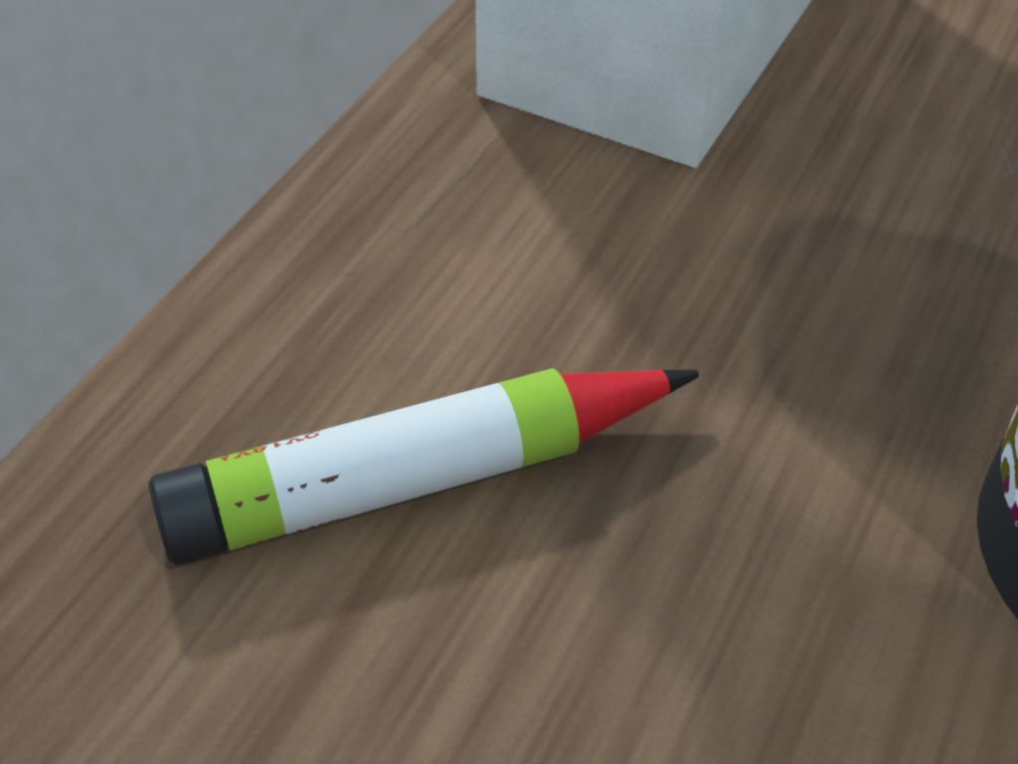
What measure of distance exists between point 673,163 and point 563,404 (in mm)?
89

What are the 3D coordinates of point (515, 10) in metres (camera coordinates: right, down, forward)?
(0.001, -0.081, 0.289)

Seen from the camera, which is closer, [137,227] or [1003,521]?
[1003,521]

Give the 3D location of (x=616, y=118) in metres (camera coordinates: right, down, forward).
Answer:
(0.024, -0.059, 0.295)

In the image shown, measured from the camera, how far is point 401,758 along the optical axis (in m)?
0.202

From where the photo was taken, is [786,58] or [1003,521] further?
[786,58]

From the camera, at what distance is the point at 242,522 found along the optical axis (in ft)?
0.713

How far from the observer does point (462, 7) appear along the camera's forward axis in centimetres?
33.6

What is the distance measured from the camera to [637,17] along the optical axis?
0.900ft

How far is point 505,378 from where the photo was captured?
0.831ft

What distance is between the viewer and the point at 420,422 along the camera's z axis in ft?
0.740

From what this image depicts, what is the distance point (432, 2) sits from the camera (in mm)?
1106

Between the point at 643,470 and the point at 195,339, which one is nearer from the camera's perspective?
the point at 643,470

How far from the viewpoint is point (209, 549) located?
0.716 ft

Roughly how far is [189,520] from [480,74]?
138 mm

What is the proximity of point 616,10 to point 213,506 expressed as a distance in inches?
5.29

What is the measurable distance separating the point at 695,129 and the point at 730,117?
22 mm

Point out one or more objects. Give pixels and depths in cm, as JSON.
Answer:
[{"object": "marker", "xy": [392, 458], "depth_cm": 22.3}]
